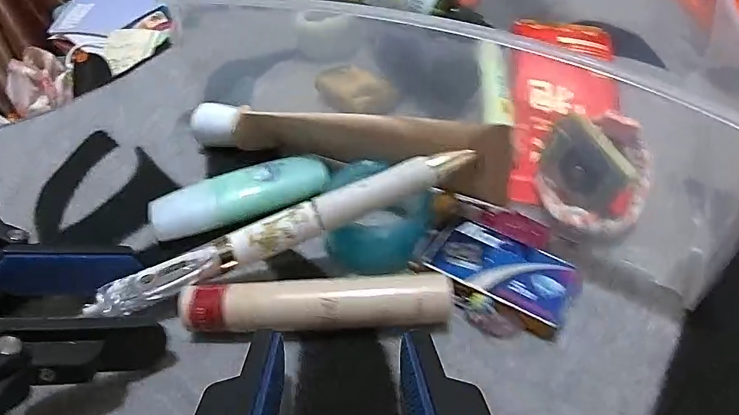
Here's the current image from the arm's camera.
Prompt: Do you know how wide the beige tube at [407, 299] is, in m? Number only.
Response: 0.015

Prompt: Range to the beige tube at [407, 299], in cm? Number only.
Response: 13.7

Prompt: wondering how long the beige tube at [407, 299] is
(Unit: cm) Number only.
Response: 8.3

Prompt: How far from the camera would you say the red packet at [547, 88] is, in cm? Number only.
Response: 12.4

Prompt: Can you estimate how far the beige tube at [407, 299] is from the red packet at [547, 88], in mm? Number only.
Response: 75

